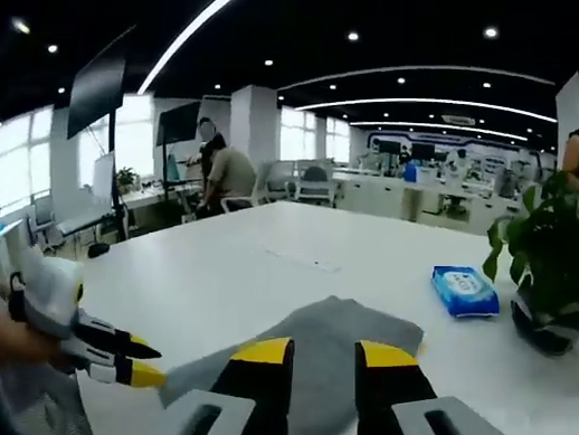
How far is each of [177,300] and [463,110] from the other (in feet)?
21.24

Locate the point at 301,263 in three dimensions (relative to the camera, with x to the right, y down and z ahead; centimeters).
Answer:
(2.9, 11.8, 59.8)

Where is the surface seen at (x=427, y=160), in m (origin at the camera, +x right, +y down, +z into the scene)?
(3.191, -1.397, 4.747)

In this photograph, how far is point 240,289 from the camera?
0.48m

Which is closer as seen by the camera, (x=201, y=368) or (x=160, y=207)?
(x=201, y=368)

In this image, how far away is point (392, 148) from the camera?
5090mm

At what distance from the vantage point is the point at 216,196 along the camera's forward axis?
2171 millimetres

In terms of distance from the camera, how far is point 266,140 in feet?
14.35

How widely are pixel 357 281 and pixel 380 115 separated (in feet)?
20.95

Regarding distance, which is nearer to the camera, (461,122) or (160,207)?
(160,207)

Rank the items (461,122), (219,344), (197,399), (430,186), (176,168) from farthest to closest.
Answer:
1. (461,122)
2. (430,186)
3. (176,168)
4. (219,344)
5. (197,399)

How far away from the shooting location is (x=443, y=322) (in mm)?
318

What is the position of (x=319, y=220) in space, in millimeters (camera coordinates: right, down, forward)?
(128, 15, 1014)

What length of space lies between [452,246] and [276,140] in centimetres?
436.9

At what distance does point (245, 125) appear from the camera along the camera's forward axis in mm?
4075

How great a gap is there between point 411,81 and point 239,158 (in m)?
3.75

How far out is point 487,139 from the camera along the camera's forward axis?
4.19 metres

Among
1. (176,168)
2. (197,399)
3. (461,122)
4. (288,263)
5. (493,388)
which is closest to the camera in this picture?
(197,399)

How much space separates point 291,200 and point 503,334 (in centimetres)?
286.9

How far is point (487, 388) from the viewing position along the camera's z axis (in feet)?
0.52

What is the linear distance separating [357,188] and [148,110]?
402.5cm

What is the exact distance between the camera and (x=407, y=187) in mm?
2468
